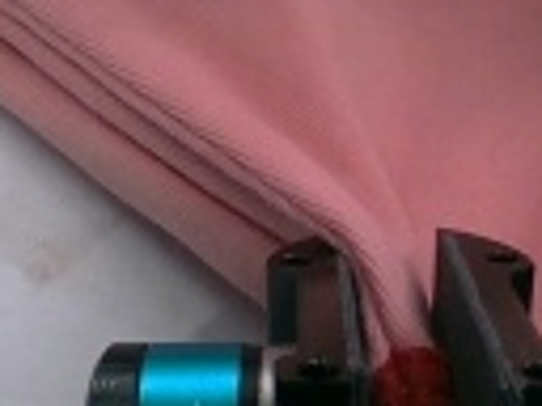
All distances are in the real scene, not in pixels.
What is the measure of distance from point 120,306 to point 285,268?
1.40 inches

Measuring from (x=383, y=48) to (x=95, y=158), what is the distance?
0.164 ft

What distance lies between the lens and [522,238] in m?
0.121

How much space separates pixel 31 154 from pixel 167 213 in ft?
0.090

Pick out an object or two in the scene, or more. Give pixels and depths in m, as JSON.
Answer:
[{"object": "pink cloth", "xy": [429, 6], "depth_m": 0.156}]

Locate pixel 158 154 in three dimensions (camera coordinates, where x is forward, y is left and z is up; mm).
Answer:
(113, 13, 6)

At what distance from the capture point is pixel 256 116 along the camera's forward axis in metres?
0.113

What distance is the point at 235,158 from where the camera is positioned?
106 millimetres

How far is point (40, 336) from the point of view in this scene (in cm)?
11.7

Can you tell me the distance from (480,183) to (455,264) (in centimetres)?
3.8

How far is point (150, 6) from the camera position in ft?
0.426

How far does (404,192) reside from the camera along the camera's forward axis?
12.0cm

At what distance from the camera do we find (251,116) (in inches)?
4.44

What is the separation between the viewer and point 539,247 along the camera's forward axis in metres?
0.121

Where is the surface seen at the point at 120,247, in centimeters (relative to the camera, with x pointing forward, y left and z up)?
(12.4, 2.0, -0.6)
